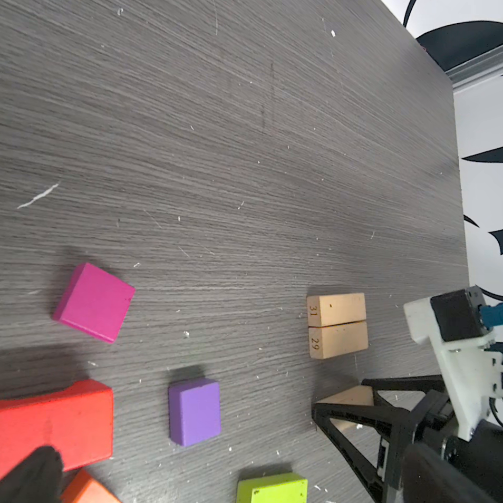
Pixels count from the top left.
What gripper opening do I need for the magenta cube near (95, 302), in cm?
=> 3.2 cm
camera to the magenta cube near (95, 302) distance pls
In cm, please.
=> 17.9 cm
